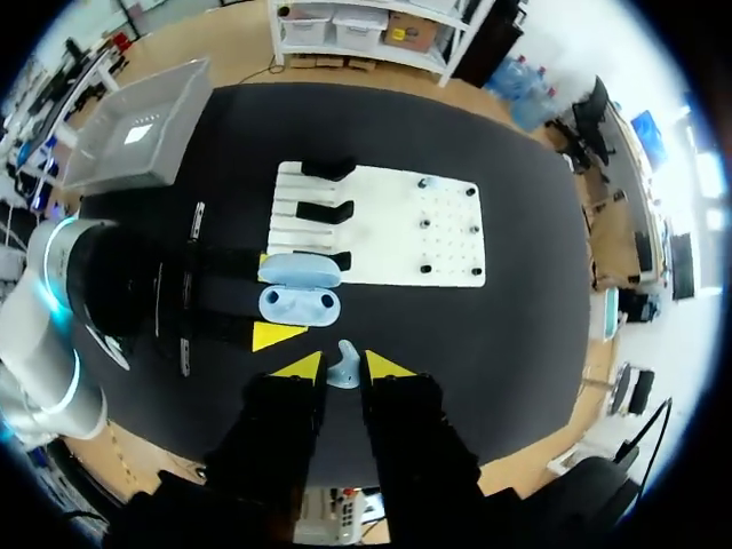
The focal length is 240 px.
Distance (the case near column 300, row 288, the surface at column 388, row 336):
7 inches
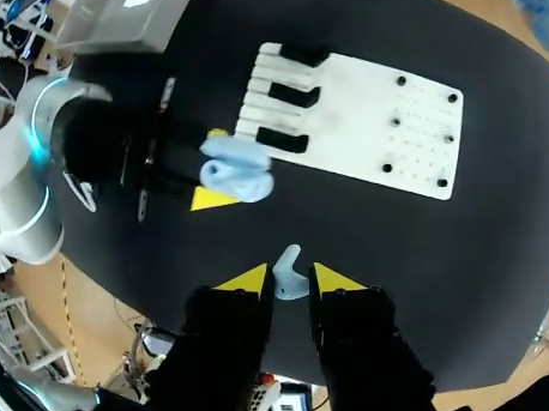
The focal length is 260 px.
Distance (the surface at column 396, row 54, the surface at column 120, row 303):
70 inches
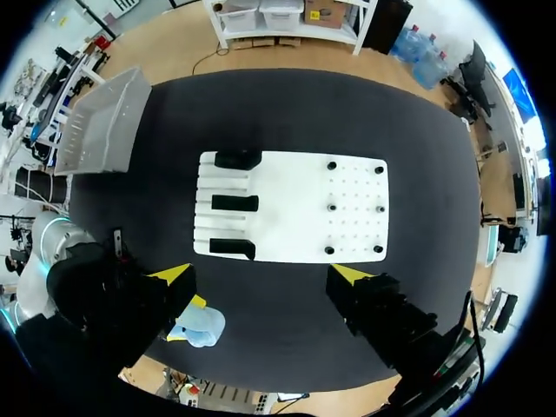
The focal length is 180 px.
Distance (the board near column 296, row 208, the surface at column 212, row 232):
5 inches
